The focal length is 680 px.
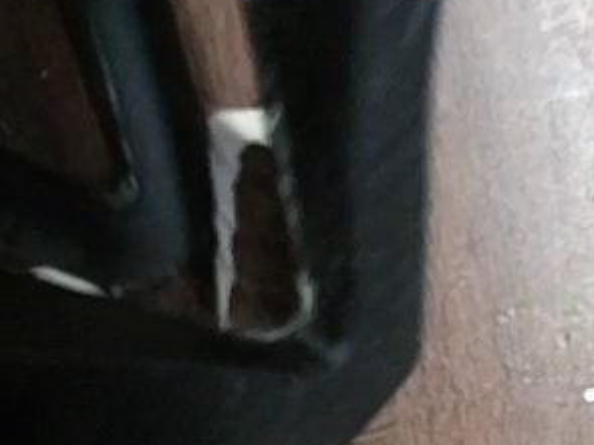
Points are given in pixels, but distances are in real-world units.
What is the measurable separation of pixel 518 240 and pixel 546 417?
3.0 cm

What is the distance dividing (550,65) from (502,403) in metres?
0.05

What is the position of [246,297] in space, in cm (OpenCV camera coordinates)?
(-0.7, 1.1, 9.9)

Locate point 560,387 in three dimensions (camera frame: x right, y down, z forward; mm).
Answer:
(42, 27, 100)

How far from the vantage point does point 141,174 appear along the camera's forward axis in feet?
0.32

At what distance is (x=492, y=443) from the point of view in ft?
0.34

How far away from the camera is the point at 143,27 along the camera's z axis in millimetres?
92

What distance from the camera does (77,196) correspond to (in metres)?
0.09

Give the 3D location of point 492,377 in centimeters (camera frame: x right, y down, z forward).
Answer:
(3.0, 2.4, 10.0)

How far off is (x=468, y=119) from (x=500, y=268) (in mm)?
22

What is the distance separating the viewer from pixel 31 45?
93 millimetres

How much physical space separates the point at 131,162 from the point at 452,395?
0.06 meters

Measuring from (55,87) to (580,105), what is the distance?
0.08 m

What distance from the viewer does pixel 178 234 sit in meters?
0.10

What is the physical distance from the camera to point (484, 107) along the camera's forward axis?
0.09 metres

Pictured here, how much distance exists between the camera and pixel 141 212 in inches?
3.82

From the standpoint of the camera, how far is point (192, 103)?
9.4 centimetres

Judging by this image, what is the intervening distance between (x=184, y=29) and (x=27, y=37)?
0.02m
